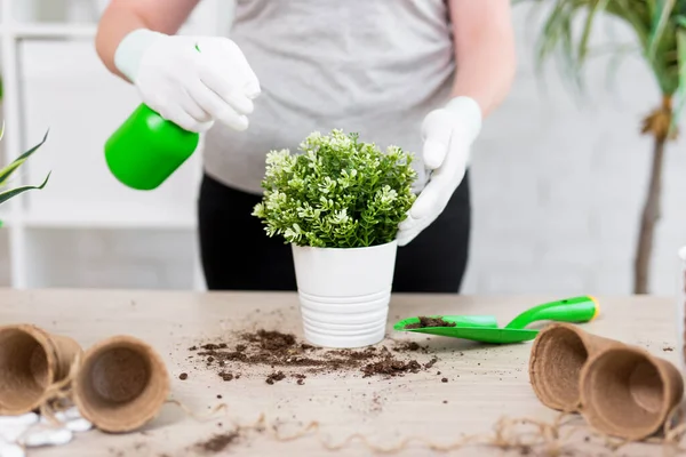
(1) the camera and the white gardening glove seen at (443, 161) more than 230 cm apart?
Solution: no
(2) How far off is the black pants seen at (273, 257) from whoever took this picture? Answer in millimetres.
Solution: around 1825 mm
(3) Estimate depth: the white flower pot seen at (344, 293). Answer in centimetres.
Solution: around 140.8 cm
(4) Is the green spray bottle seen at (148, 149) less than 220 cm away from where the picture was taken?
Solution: yes
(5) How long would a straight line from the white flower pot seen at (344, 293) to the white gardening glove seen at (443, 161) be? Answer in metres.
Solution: around 0.220 m
